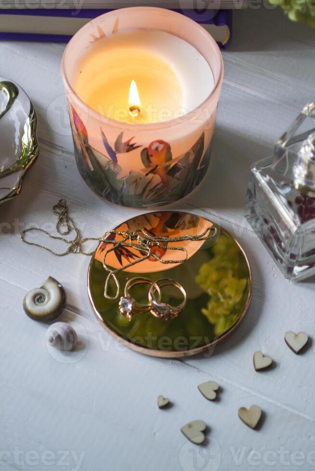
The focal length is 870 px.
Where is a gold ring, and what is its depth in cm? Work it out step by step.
Pixel: (165, 306)
Opposite edges: (163, 278), (166, 320)
Apparent span = √((166 − 163)² + (320 − 278)²) = 42 px
Real span ≈ 2.2 cm
Depth = focal length × real span ÷ apparent span = 870 × 2.2 ÷ 42 = 45.6 cm
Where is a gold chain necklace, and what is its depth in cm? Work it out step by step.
Pixel: (125, 241)
Opposite edges: (20, 235), (214, 236)
Apparent span = √((214 − 20)² + (236 − 235)²) = 194 px
Real span ≈ 11.0 cm
Depth = focal length × real span ÷ apparent span = 870 × 11.0 ÷ 194 = 49.3 cm
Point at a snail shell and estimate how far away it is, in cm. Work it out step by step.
Pixel: (45, 301)
Opposite edges: (28, 315), (62, 287)
Apparent span = √((62 − 28)² + (315 − 287)²) = 44 px
Real span ≈ 2.4 cm
Depth = focal length × real span ÷ apparent span = 870 × 2.4 ÷ 44 = 47.5 cm
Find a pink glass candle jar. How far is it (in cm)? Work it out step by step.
Pixel: (143, 105)
Opposite edges: (141, 6), (143, 205)
Apparent span = √((143 − 141)² + (205 − 6)²) = 199 px
Real span ≈ 11.3 cm
Depth = focal length × real span ÷ apparent span = 870 × 11.3 ÷ 199 = 49.4 cm
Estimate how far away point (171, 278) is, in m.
0.48
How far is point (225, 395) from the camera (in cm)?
45.7
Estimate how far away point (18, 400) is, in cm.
45.6
